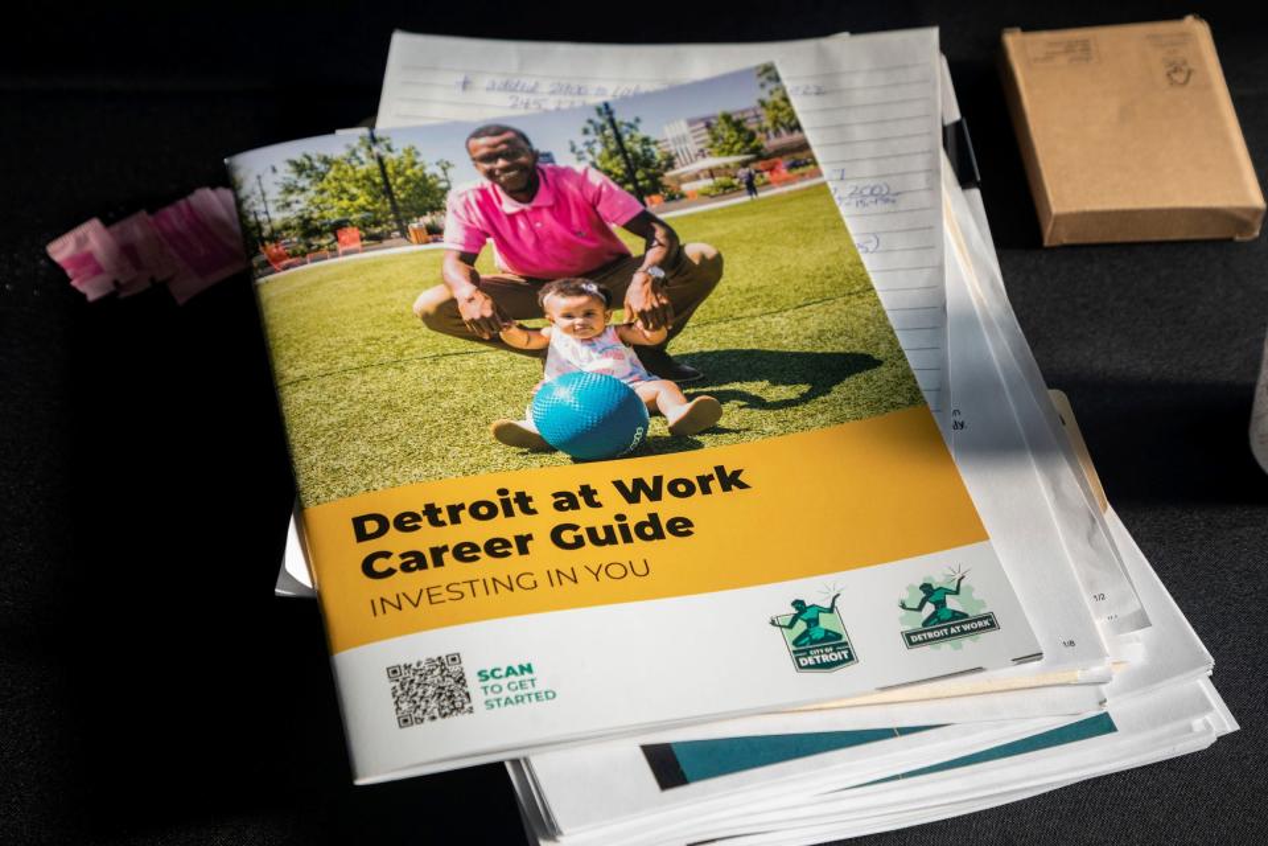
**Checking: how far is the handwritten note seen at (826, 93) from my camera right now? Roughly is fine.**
The camera is 65 centimetres from the handwritten note seen at (826, 93).

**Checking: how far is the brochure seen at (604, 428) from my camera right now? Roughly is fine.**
The camera is 57 centimetres from the brochure seen at (604, 428).

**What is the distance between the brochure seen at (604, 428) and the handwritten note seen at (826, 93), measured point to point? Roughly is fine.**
Around 18 centimetres, point to point.

